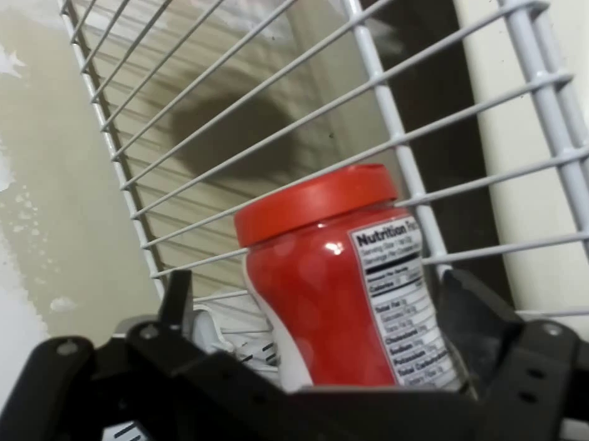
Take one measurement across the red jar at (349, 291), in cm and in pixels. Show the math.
True size: about 5.6 cm
Opposite edges: (267, 314), (422, 272)
Apparent size = sqrt((422 - 267)^2 + (314 - 272)^2) = 161 px
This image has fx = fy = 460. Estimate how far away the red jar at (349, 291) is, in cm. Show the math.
Distance from the camera = focal length * true size / apparent size = 460 * 5.6 / 161 = 16.0 cm
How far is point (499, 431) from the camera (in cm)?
7.3
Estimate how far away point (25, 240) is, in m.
0.349
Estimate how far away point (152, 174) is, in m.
0.431
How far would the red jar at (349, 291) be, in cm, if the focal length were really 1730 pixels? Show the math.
Distance from the camera = focal length * true size / apparent size = 1730 * 5.6 / 161 = 60.2 cm
